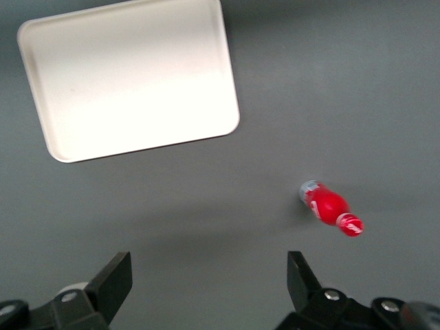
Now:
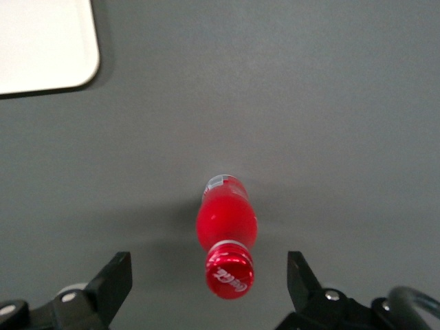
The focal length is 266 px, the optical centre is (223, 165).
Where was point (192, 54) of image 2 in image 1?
[291, 111]
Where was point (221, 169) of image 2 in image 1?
[308, 177]
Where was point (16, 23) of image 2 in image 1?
[191, 101]
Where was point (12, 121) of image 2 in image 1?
[186, 157]
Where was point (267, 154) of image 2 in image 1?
[337, 166]
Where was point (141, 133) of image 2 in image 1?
[261, 159]
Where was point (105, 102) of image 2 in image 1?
[240, 142]
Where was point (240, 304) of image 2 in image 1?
[322, 259]
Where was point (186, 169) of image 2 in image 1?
[289, 178]
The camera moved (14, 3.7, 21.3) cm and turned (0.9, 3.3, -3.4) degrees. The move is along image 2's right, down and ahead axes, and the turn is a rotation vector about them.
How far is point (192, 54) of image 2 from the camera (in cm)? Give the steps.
Match in image 1: (291, 111)
Lens distortion: small
Without the rotation = (291, 111) rotated by (-0.9, -3.3, 3.4) degrees = (278, 120)
Parallax in x = 278 − 192 = 86 px
Pixels from centre = 278 − 223 = 55 px
Depth = (focal length × move right − pixels from centre × move ahead) / parallax = (266 × 14 − 55 × 21.3) / 86 = (3724 − 1171.5) / 86 = 2552.5 / 86 = 29.7 cm
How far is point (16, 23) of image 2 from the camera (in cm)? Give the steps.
Match in image 1: (191, 101)
Lens distortion: small
Without the rotation = (191, 101) rotated by (-0.9, -3.3, 3.4) degrees = (179, 103)
Parallax in x = 179 − 16 = 163 px
Pixels from centre = 179 − 223 = -44 px
Depth = (focal length × move right − pixels from centre × move ahead) / parallax = (266 × 14 − (-44) × 21.3) / 163 = (3724 − (-937.2)) / 163 = 4661.2 / 163 = 28.6 cm
